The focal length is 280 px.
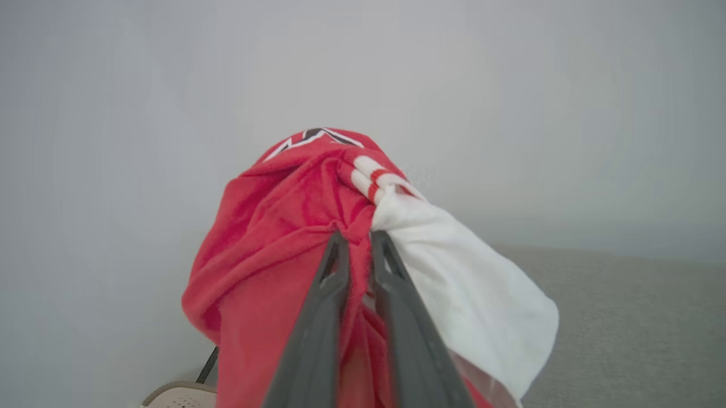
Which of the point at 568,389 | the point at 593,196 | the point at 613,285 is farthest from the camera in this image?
the point at 593,196

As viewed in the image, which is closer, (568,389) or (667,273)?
(568,389)

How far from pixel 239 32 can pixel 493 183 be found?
0.467 m

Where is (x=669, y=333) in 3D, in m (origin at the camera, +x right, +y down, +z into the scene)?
(0.337, 0.151, 0.284)

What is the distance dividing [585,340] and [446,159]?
0.969 feet

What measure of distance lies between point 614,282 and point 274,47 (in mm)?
567

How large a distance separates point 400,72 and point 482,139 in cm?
16.2

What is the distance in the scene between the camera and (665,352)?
0.270 m

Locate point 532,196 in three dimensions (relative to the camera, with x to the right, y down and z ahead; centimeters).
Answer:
(28.5, 0.2, 46.2)

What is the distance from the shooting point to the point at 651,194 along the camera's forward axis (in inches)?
15.93

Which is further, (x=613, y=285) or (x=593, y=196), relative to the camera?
(x=593, y=196)

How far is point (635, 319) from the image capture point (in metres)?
0.301

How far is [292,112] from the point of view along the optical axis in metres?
0.476

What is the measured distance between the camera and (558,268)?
369mm

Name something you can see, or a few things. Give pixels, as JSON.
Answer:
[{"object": "garment", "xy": [272, 266]}]

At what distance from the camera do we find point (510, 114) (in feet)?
1.286

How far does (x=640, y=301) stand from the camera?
31.8 centimetres

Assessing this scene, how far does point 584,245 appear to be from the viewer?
19.15 inches
